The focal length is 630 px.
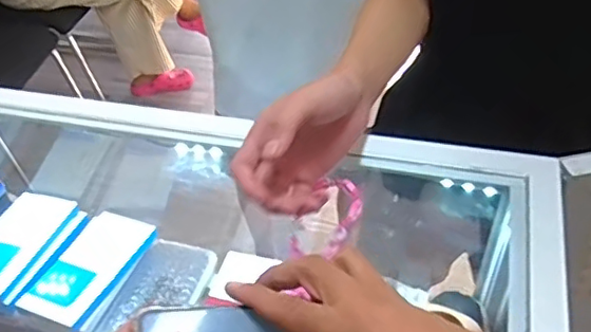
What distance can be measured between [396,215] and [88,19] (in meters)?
1.960

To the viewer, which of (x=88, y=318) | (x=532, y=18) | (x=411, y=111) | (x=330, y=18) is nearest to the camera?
(x=88, y=318)

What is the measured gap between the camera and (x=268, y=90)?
1135 mm

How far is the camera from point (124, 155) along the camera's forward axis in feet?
2.855

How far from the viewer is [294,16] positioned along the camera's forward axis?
1076 mm

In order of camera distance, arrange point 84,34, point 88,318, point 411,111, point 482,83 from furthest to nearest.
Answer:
1. point 84,34
2. point 411,111
3. point 482,83
4. point 88,318

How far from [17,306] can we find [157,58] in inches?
72.30

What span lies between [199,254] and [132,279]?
104mm

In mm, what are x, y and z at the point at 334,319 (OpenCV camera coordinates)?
(22, 89, 368)

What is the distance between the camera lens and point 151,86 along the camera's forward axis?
2.500m

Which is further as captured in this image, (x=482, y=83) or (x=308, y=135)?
(x=482, y=83)

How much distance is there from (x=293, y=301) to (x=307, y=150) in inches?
7.19

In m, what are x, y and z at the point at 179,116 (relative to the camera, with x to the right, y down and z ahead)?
(-0.121, -0.052, 0.652)

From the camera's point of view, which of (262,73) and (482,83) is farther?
(262,73)

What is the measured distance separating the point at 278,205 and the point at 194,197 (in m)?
0.367

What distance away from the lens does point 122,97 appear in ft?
8.374

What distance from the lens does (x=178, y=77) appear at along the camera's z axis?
8.169 feet

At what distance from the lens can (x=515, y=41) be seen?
0.800 meters

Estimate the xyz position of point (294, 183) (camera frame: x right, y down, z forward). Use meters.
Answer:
(-0.001, 0.015, 0.541)

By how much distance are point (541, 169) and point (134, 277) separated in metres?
0.447

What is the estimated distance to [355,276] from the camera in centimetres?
40.8

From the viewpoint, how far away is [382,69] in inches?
23.48
